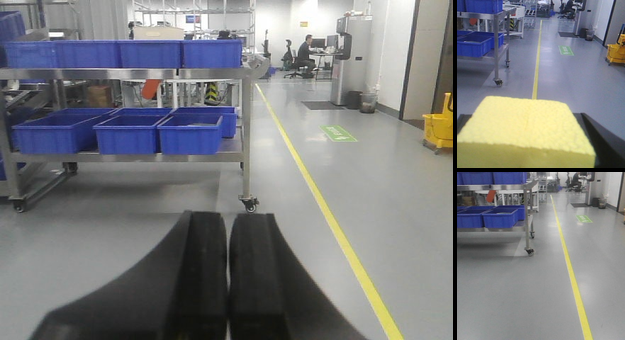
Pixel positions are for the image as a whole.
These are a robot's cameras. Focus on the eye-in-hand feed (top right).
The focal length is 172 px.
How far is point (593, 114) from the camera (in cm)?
174.5
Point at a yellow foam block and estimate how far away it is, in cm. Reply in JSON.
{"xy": [524, 131], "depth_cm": 7.9}
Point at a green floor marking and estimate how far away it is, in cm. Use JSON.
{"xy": [565, 50], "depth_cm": 373.6}
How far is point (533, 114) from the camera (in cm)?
9.2
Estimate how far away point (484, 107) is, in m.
0.10
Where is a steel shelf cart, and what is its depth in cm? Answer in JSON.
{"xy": [496, 52], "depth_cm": 198.3}
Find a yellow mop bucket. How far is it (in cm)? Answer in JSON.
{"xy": [620, 48], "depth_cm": 284.0}
